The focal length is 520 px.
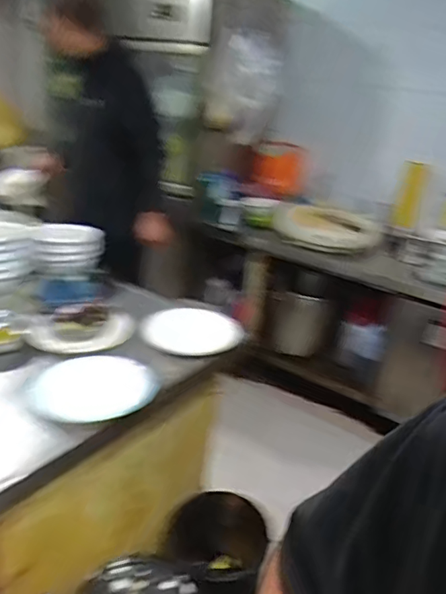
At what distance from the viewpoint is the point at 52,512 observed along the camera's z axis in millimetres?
1194

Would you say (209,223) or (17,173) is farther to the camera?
(209,223)

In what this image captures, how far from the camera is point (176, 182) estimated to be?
8.572 ft

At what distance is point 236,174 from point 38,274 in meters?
1.564

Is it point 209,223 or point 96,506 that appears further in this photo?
point 209,223

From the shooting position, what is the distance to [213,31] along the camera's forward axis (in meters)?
2.380

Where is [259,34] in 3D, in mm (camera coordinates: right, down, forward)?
(162, -1168, 2255)

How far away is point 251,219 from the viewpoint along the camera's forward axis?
2.525 metres

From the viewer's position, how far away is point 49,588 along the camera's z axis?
1278mm

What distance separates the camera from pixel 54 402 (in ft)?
3.859

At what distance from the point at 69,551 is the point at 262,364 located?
1517 mm

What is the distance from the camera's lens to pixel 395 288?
2.131 metres

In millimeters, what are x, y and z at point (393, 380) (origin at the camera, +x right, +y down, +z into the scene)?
(794, 388, 2422)

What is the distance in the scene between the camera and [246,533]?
162.2 centimetres

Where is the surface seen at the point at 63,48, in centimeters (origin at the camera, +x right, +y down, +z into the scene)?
(-68.5, -106.7, 219.5)

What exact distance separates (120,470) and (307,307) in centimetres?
144.3

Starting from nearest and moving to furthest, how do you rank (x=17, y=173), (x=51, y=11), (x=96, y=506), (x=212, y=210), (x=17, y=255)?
(x=96, y=506), (x=17, y=255), (x=51, y=11), (x=17, y=173), (x=212, y=210)

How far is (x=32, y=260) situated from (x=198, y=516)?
3.066ft

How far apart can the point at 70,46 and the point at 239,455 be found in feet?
6.161

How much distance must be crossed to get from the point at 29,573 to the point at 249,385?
61.94 inches

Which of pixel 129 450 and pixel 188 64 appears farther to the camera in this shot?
pixel 188 64

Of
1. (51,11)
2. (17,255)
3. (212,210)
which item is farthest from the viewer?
(212,210)

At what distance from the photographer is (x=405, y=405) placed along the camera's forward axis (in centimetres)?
238.6
